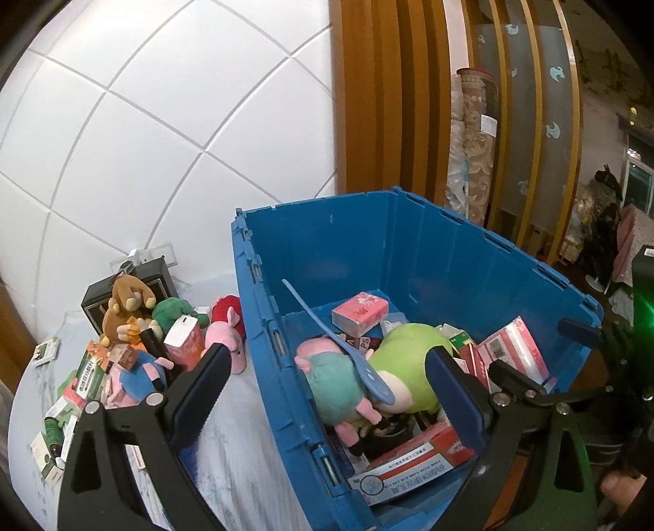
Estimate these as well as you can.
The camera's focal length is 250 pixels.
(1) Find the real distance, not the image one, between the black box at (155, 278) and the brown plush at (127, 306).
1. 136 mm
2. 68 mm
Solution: 1. 136 mm
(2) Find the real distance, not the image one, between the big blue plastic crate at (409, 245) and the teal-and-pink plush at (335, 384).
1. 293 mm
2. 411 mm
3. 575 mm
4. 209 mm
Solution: 2. 411 mm
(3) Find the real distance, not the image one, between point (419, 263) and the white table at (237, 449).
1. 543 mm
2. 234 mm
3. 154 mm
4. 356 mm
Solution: 1. 543 mm
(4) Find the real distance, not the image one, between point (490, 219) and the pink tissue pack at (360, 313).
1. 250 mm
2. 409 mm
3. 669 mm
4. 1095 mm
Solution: 4. 1095 mm
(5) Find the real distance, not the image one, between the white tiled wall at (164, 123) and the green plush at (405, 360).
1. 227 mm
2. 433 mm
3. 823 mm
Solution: 3. 823 mm
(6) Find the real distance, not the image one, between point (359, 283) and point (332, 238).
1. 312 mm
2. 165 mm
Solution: 2. 165 mm
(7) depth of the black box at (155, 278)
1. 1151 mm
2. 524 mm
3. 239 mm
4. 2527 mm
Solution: 2. 524 mm
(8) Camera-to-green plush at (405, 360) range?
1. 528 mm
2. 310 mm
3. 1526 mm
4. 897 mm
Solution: 2. 310 mm
